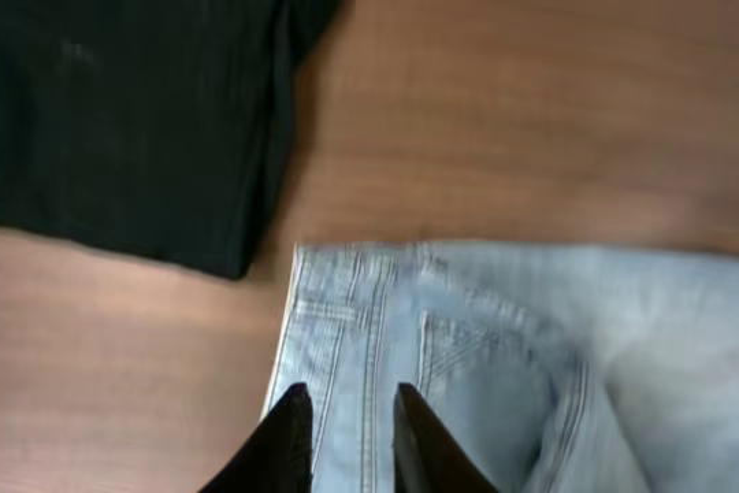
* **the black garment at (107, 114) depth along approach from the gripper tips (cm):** 22.4
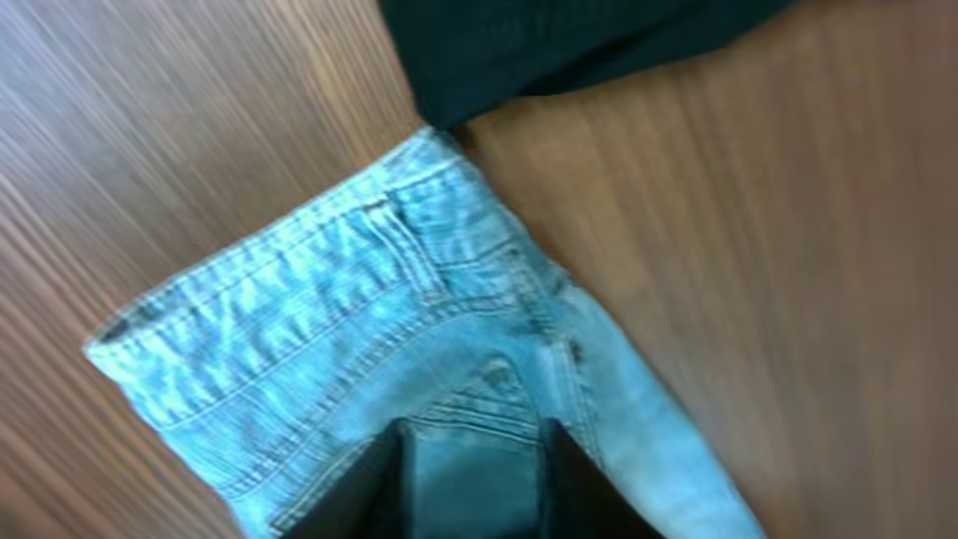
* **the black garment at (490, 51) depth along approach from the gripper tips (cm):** 9.3
